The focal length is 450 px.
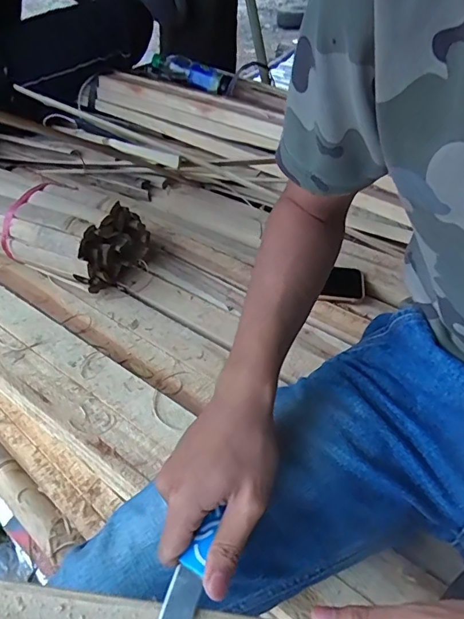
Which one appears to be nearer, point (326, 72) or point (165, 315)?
point (326, 72)

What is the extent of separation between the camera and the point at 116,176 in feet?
3.023

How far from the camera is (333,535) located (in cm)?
33.9

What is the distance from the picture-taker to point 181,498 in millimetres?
282

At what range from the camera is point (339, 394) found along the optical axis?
0.390 meters

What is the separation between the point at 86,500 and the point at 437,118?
0.522 meters

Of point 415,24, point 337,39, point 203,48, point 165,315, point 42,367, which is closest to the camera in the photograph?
point 415,24

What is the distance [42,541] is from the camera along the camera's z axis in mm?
551

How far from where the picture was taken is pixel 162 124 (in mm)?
974

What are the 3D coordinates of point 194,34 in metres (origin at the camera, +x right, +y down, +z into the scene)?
(-0.120, -0.879, 1.441)

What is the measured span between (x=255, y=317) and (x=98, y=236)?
360mm

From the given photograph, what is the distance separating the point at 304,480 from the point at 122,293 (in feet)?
1.445

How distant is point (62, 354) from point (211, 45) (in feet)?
4.248

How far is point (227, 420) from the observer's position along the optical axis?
0.309m

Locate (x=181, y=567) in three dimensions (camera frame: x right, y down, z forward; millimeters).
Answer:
(-32, 163, 286)

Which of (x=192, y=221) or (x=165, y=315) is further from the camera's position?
(x=192, y=221)

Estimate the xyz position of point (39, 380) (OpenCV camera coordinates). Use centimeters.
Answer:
(-23.3, 8.6, 54.5)

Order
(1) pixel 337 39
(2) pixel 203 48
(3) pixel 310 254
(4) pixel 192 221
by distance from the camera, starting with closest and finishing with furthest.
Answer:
1. (1) pixel 337 39
2. (3) pixel 310 254
3. (4) pixel 192 221
4. (2) pixel 203 48

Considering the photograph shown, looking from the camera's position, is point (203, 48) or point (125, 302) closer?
point (125, 302)

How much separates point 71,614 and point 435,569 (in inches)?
11.77

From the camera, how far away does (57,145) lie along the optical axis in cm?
98.0

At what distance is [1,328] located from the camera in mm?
613

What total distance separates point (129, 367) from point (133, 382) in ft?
0.148
